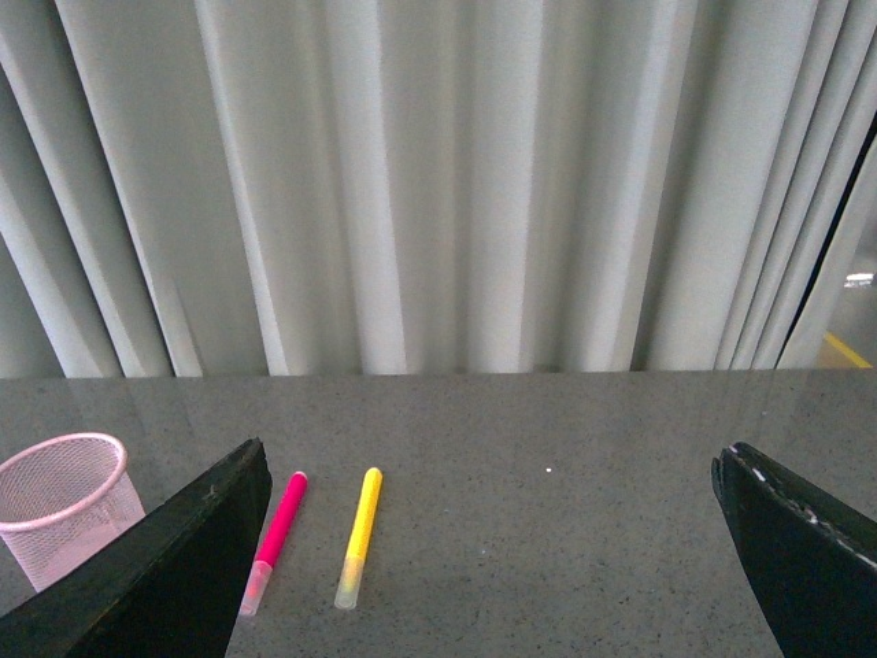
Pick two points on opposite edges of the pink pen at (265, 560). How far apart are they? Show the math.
True span ≈ 12.9 cm
Endpoints: (243, 614), (301, 473)
Apparent span = √((301 − 243)² + (614 − 473)²) = 152 px
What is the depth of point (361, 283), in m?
0.630
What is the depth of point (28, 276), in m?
0.583
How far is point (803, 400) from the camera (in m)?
0.595
